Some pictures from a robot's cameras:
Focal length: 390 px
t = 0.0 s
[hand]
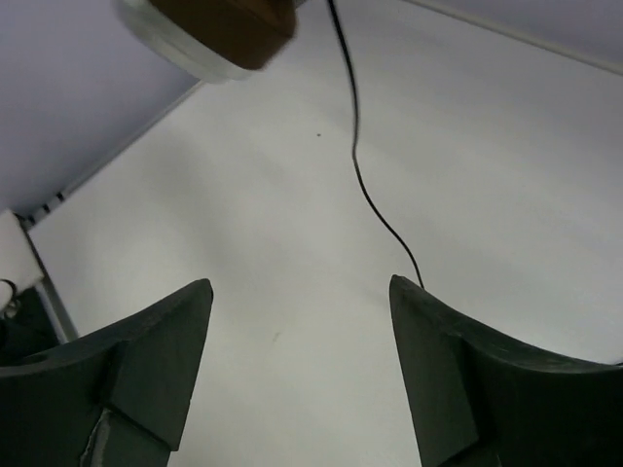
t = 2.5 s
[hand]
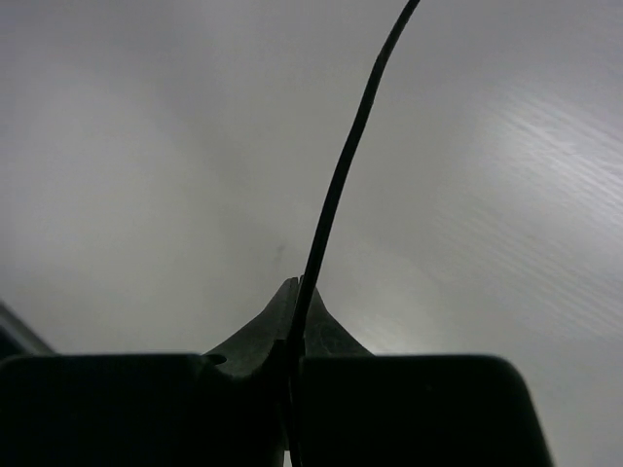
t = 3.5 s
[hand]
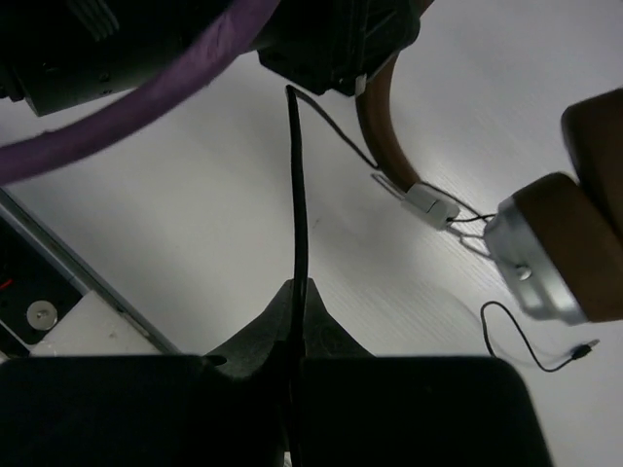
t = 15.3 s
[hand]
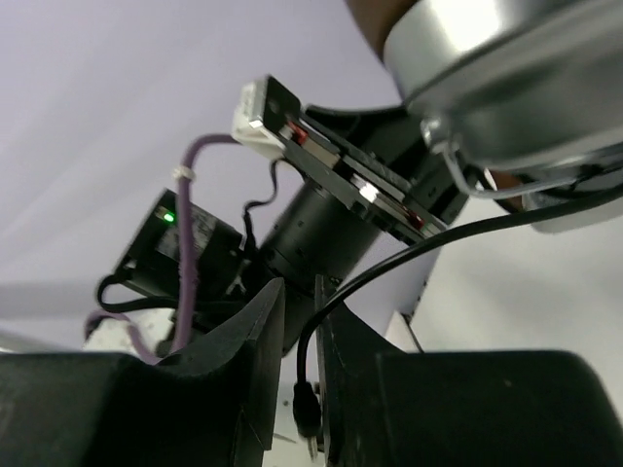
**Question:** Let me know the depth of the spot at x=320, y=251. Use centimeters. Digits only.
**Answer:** 22.0

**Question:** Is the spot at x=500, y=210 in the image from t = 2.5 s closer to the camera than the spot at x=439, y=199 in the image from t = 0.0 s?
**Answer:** yes

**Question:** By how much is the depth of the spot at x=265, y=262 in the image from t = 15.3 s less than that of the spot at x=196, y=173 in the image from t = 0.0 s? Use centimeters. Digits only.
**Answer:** 33.3

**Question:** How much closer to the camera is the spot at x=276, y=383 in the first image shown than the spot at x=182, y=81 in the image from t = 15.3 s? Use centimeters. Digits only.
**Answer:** 22.1

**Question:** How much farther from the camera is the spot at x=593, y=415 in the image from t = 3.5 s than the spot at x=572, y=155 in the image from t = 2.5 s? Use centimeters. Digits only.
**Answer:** 18.2

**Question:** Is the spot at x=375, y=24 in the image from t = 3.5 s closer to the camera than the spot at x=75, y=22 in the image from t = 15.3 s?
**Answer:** yes

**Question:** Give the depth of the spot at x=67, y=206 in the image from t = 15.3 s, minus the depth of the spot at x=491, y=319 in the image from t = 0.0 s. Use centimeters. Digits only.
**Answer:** 28.1

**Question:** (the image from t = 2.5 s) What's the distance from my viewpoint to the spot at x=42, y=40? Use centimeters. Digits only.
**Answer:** 29.5

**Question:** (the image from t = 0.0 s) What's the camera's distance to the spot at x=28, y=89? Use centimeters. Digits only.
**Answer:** 55.7

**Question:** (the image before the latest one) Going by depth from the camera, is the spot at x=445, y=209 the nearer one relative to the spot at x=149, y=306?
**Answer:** yes

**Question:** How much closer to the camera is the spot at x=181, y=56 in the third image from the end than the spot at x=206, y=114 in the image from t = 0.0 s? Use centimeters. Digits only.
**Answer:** 35.9

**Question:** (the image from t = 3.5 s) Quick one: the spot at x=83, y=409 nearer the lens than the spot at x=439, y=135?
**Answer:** yes

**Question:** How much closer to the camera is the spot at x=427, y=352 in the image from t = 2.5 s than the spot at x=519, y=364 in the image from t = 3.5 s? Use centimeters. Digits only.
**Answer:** 15.1

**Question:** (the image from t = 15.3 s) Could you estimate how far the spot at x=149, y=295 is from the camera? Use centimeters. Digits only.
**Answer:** 23.0

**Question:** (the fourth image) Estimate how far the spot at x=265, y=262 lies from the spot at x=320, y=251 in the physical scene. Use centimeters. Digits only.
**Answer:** 3.5

